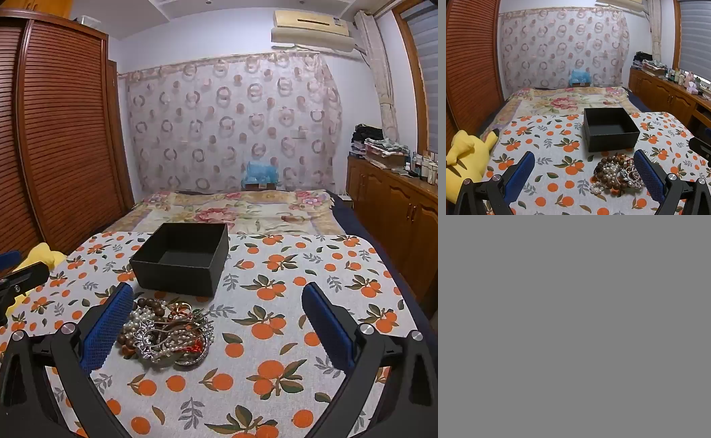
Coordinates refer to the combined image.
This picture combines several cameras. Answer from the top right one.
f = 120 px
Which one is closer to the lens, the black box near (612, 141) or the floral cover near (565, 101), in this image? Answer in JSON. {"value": "black box"}
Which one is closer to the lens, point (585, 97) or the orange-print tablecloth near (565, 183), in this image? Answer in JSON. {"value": "orange-print tablecloth near (565, 183)"}
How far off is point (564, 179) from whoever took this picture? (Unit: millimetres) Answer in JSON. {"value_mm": 220}
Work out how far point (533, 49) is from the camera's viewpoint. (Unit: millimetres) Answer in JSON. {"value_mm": 1831}
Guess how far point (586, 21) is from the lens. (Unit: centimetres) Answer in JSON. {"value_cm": 173.3}
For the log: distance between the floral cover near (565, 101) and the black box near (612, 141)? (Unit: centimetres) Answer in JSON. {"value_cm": 100.7}
